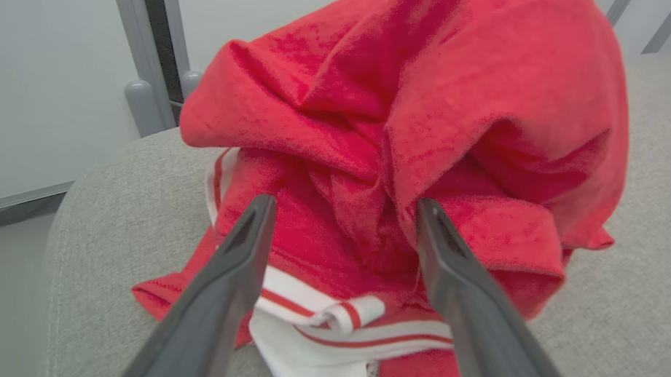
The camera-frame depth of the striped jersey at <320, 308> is 0.132 m.
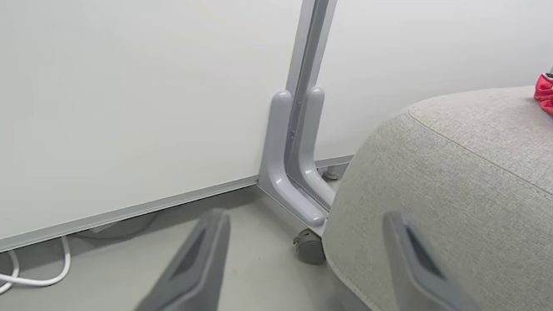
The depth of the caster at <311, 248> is 0.689 m.
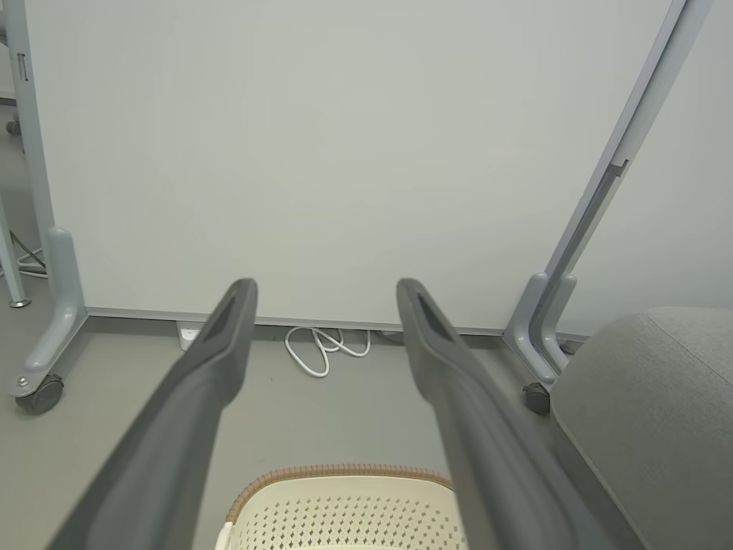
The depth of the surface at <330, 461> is 0.620 m.
